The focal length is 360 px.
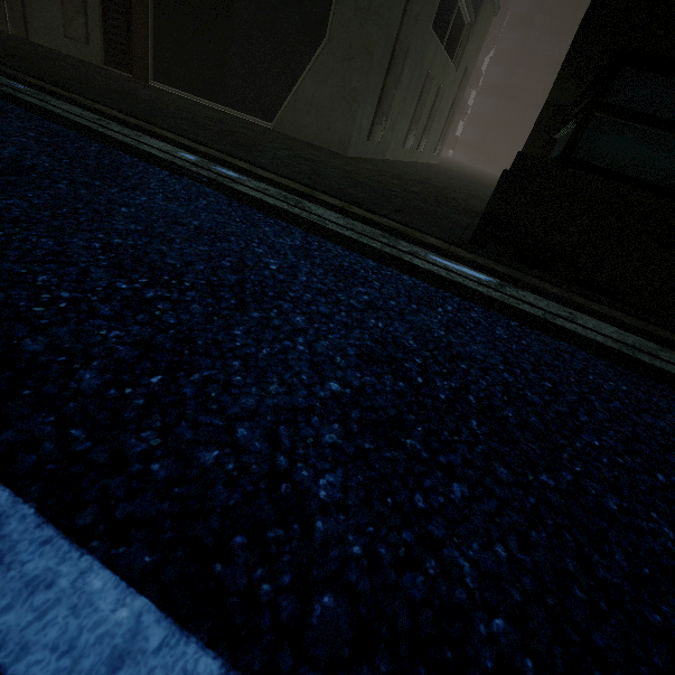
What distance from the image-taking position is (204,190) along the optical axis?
310cm

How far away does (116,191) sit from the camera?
250 cm

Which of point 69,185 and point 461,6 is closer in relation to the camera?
point 69,185

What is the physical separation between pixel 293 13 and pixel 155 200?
8.16 meters

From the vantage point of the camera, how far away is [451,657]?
77cm

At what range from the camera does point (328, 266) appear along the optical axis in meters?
2.43

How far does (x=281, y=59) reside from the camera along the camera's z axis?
27.4ft

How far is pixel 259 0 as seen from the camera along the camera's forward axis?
26.4ft

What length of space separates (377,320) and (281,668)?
1509 millimetres

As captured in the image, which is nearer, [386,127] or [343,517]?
[343,517]

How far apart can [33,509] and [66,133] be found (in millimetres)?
3987

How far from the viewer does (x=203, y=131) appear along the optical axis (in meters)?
5.52

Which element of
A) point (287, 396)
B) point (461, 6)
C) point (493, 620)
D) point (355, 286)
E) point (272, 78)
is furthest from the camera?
point (461, 6)

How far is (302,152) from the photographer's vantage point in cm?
673

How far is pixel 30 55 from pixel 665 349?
1213cm

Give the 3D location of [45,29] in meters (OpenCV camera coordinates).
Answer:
(-8.75, -9.23, 10.71)

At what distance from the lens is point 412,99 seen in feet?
35.4

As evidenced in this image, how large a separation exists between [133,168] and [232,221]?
1206 millimetres

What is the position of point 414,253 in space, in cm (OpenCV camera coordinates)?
(71, -78, 329)

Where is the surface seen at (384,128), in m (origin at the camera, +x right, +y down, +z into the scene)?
(1.28, -5.73, 9.71)

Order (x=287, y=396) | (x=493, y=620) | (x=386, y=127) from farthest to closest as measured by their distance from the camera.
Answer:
(x=386, y=127)
(x=287, y=396)
(x=493, y=620)

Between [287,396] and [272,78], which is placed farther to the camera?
[272,78]

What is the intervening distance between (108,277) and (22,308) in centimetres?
37
